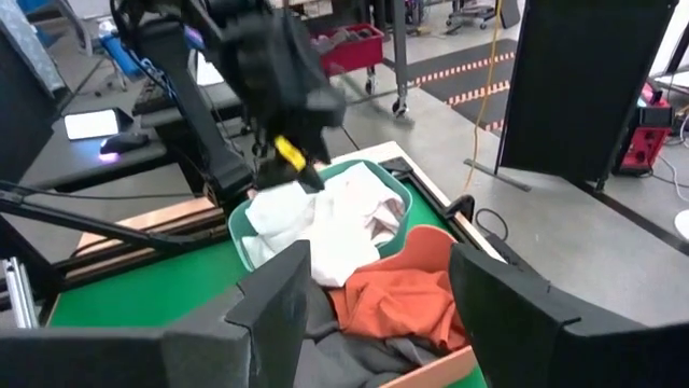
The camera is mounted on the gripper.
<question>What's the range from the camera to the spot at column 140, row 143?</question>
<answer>approximately 91.5 centimeters</answer>
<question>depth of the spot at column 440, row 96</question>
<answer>approximately 304.9 centimeters</answer>
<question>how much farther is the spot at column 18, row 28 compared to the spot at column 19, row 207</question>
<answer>approximately 244.1 centimeters</answer>
